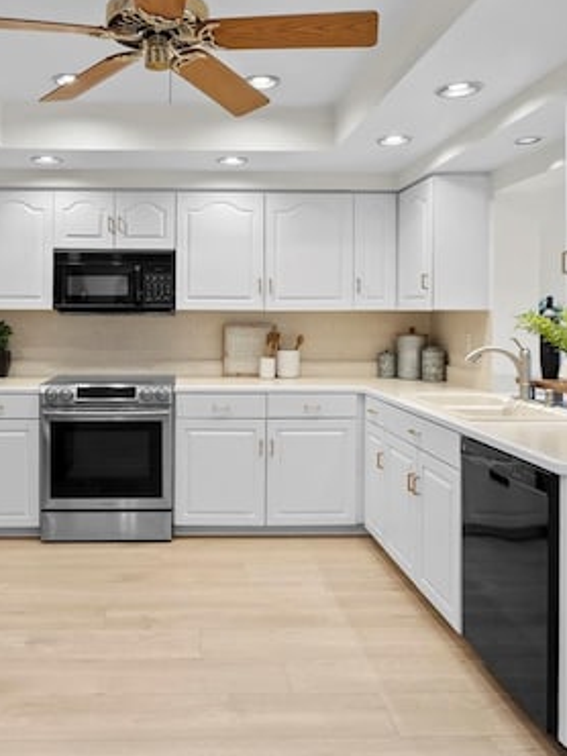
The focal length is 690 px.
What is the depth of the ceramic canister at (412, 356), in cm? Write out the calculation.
Edge pixels: (412, 332), (404, 380)
Real size ≈ 31.7 cm
Size in pixels = √((412 − 404)² + (380 − 332)²) = 49 px
Depth = focal length × real size / size in pixels = 690 × 31.7 / 49 = 446.4 cm
